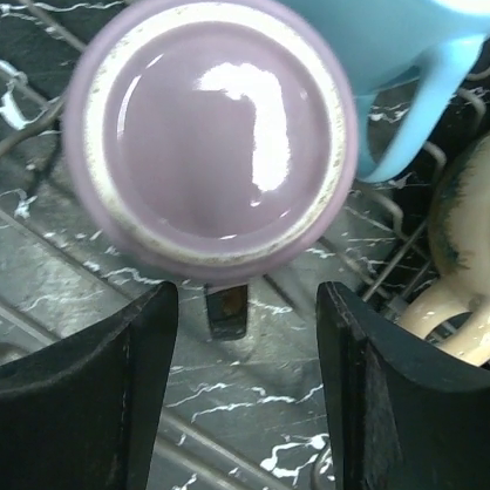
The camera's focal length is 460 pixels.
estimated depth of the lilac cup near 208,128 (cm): 12.4
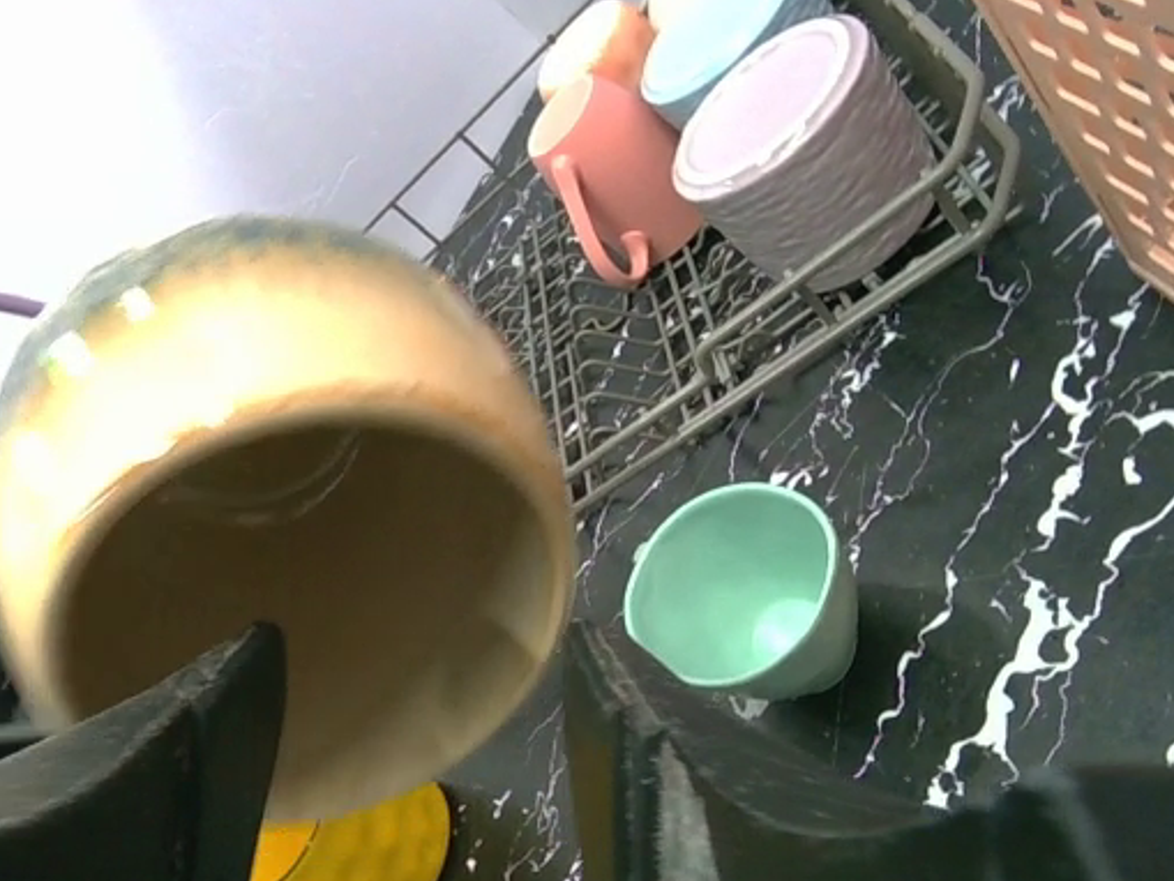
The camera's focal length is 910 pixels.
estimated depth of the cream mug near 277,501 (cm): 20.1
